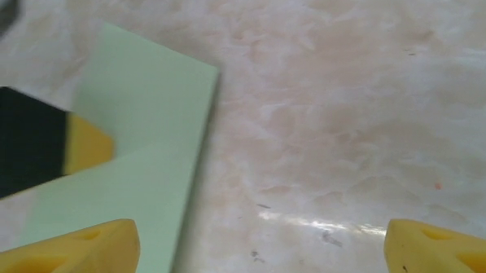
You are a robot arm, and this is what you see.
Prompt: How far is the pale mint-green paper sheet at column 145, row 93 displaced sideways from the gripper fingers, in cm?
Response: 8.5 cm left, approximately.

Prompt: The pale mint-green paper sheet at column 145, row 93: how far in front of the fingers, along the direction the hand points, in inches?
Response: 5.9 in more.

